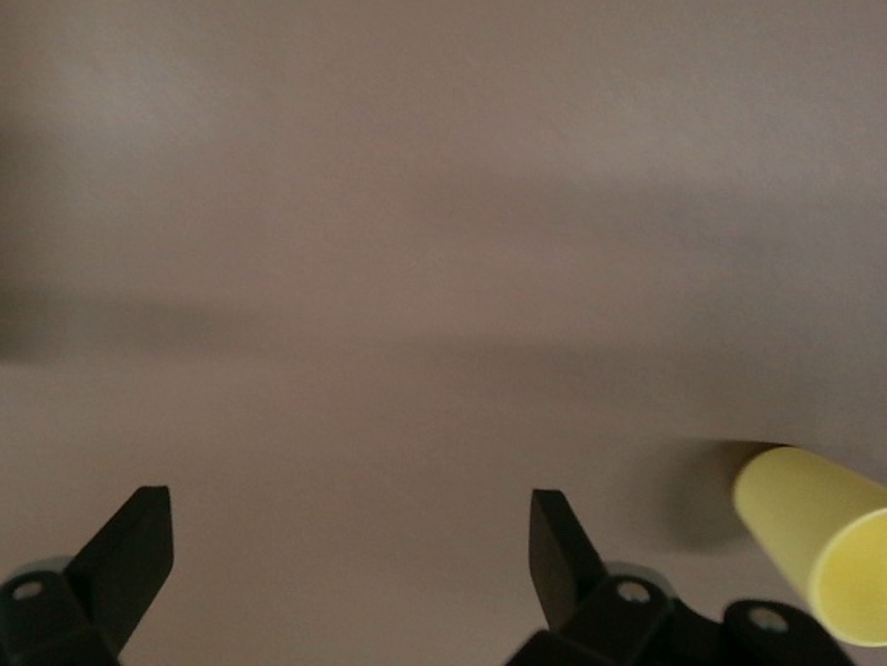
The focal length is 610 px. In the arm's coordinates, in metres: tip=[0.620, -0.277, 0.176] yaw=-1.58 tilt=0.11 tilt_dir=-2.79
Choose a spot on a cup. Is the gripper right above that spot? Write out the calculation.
Cup: pixel (813, 561)
Going straight down, the gripper lands at: (357, 348)
Offset right in the picture: about 0.218 m
Offset up in the picture: about -0.094 m
Picture right, in the arm's axes = (cos(yaw), sin(yaw)) = (cos(-1.58), sin(-1.58)) = (-0.009, -1.000)
Picture up, in the arm's axes = (-sin(yaw), cos(yaw)) = (1.000, -0.009)
Move = offset right * picture right + offset up * picture up = 0.218 * (-0.009, -1.000) + (-0.094) * (1.000, -0.009) = (-0.096, -0.217) m
Target = tip + move = (0.620, -0.277) + (-0.096, -0.217) = (0.524, -0.494) m
Distance to move = sqrt((-0.096)^2 + (-0.217)^2) = 0.237 m
Lined up (within 0.02 m)? 0.237 >= 0.02, so no
